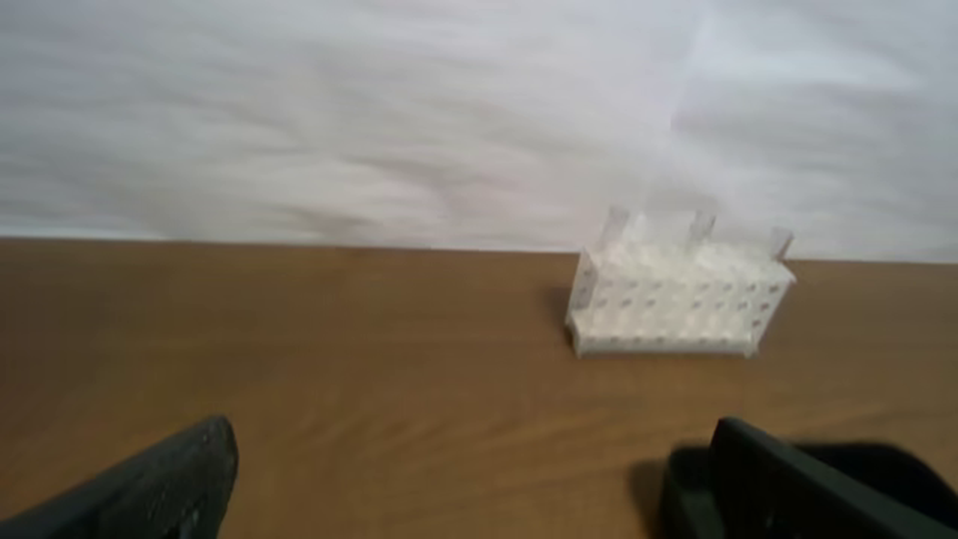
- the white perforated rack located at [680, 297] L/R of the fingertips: right
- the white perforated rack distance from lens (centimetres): 43
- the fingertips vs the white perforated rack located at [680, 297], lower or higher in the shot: lower
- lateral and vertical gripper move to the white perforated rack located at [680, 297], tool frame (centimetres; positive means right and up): (18, -14)
